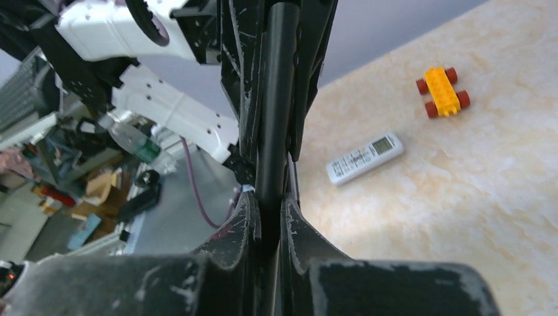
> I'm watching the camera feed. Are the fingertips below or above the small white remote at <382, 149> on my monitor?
below
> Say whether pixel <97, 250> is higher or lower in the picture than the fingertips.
lower
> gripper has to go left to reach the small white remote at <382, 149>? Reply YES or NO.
NO
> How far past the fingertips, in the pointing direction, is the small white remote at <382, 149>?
approximately 23.6 cm
